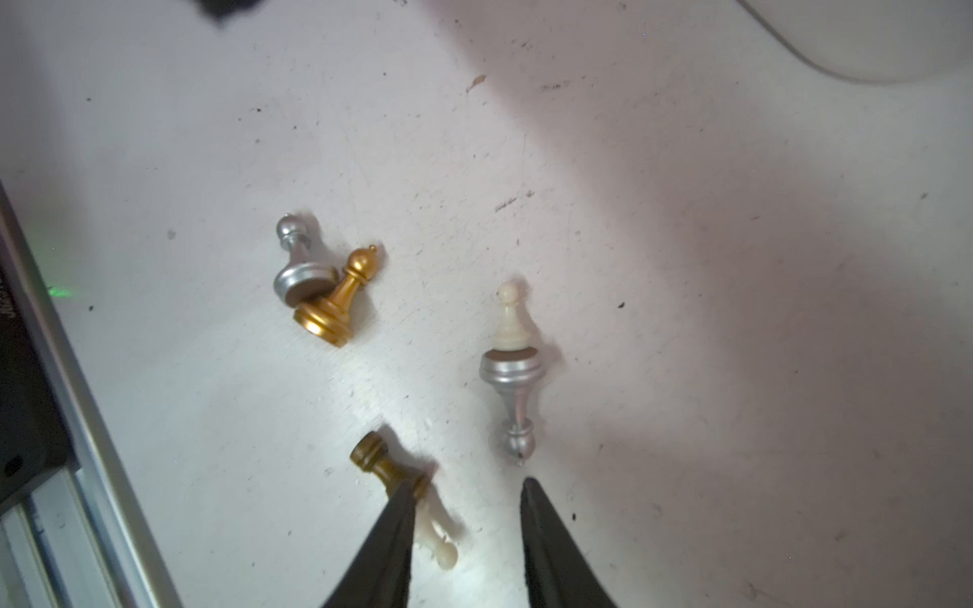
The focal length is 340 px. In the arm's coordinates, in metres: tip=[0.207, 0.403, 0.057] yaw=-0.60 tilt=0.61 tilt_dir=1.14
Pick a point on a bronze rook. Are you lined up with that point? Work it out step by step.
Bronze rook: pixel (382, 460)
Going straight down, the gripper lands at: (485, 451)
Gap right in the picture ≈ -0.040 m
Gap up in the picture ≈ -0.002 m
Picture right, in the arm's axes = (cos(yaw), sin(yaw)) = (cos(-0.60), sin(-0.60)) = (0.825, -0.565)
Picture up, in the arm's axes = (-sin(yaw), cos(yaw)) = (0.565, 0.825)
Move = gap right × picture right + gap up × picture up = -0.040 × (0.825, -0.565) + (-0.002) × (0.565, 0.825) = (-0.034, 0.021) m
New position = tip + move = (0.207, 0.403) + (-0.034, 0.021) = (0.173, 0.424) m
Distance to move = √((-0.034)² + 0.021²) = 0.040 m
Lined up (within 0.02 m)? 0.040 ≥ 0.02, so no
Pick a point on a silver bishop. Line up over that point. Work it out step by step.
Silver bishop: pixel (514, 389)
Going straight down, the gripper lands at: (485, 451)
Gap right in the picture ≈ 0.012 m
Gap up in the picture ≈ 0.025 m
Picture right, in the arm's axes = (cos(yaw), sin(yaw)) = (cos(-0.60), sin(-0.60)) = (0.825, -0.565)
Picture up, in the arm's axes = (-sin(yaw), cos(yaw)) = (0.565, 0.825)
Move = gap right × picture right + gap up × picture up = 0.012 × (0.825, -0.565) + 0.025 × (0.565, 0.825) = (0.024, 0.014) m
New position = tip + move = (0.207, 0.403) + (0.024, 0.014) = (0.231, 0.417) m
Distance to move = √(0.024² + 0.014²) = 0.028 m
Already lined up (within 0.02 m)? 0.028 ≥ 0.02, so no
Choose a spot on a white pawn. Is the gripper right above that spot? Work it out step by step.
White pawn: pixel (510, 321)
Going straight down, the gripper lands at: (485, 451)
Gap right in the picture ≈ 0.011 m
Gap up in the picture ≈ 0.050 m
Picture right, in the arm's axes = (cos(yaw), sin(yaw)) = (cos(-0.60), sin(-0.60)) = (0.825, -0.565)
Picture up, in the arm's axes = (-sin(yaw), cos(yaw)) = (0.565, 0.825)
Move = gap right × picture right + gap up × picture up = 0.011 × (0.825, -0.565) + 0.050 × (0.565, 0.825) = (0.037, 0.035) m
New position = tip + move = (0.207, 0.403) + (0.037, 0.035) = (0.244, 0.438) m
Distance to move = √(0.037² + 0.035²) = 0.051 m
Lined up (within 0.02 m)? 0.051 ≥ 0.02, so no
